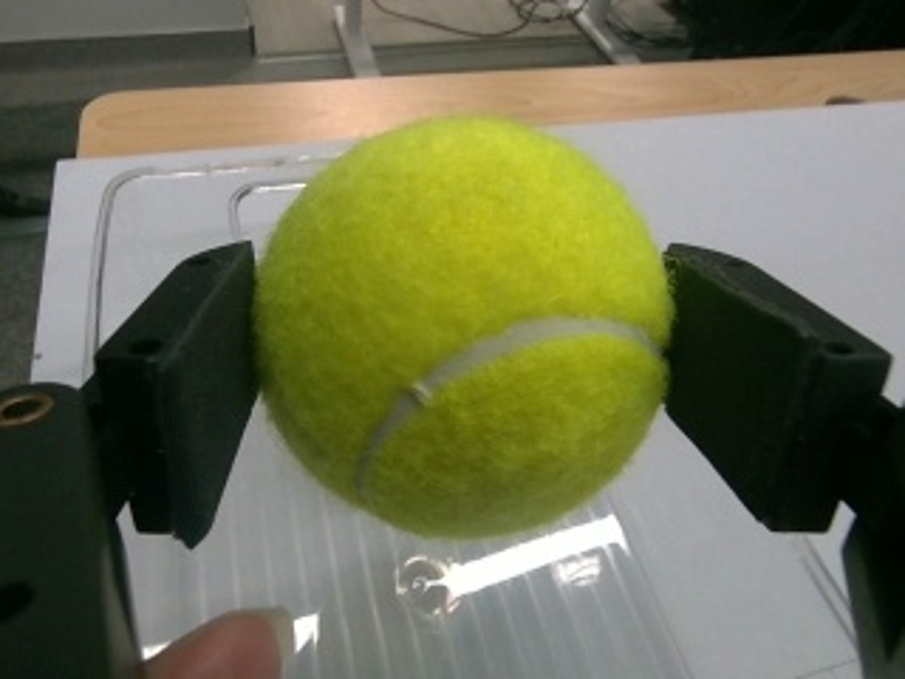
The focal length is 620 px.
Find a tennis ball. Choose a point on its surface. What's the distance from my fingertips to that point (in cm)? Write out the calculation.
Where the fingertips would meet: at (445, 312), depth ≈ 10.8 cm
Tennis ball: at (462, 306), depth ≈ 6.6 cm
Forward = object depth − fingertip depth = 6.6 − 10.8 = -4.2 cm
Right of the fingertips ≈ 0.0 cm
Down from the fingertips ≈ 0.1 cm
Total distance = √(forward² + right² + down²) = √((-4.2)² + 0.0² + 0.1²) = 4.2 cm
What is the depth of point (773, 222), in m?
0.338
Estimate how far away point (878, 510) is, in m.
0.072
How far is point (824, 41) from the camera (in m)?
1.447
